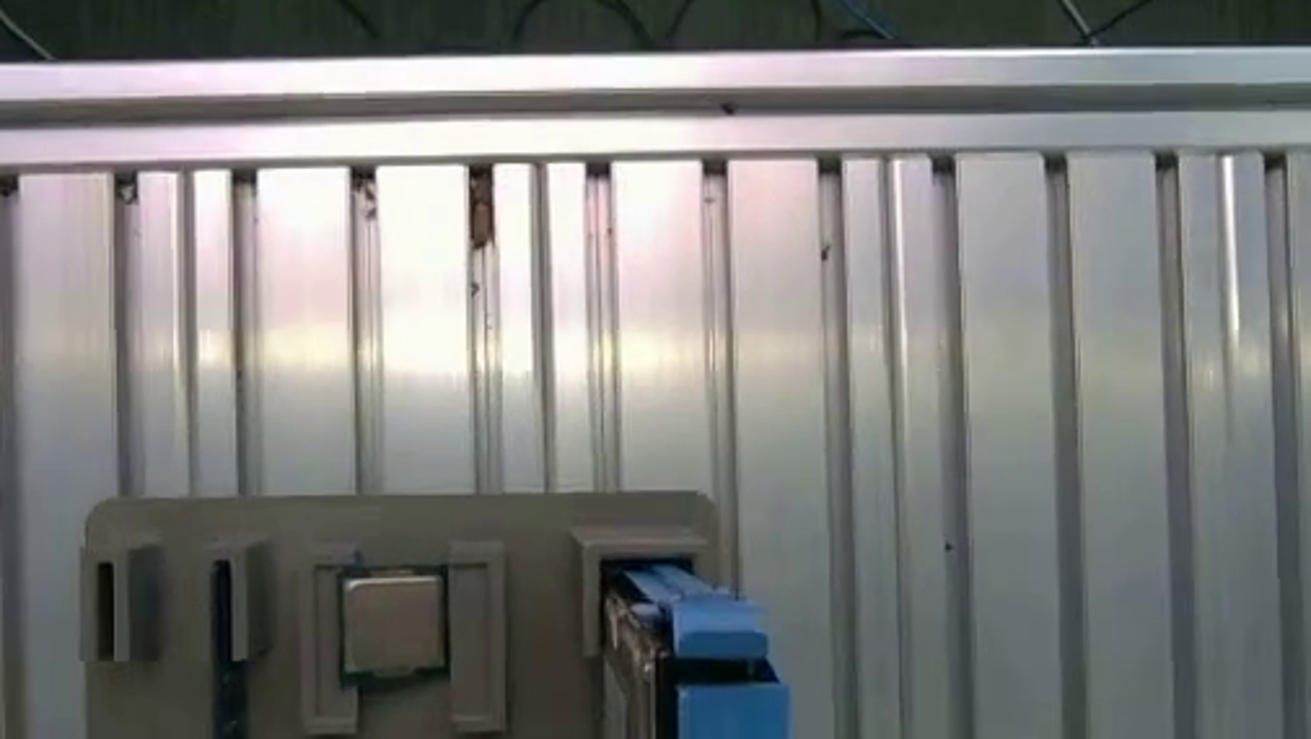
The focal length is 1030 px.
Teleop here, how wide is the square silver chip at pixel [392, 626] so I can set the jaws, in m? 0.032 m
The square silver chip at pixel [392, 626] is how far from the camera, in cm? 32.9 cm
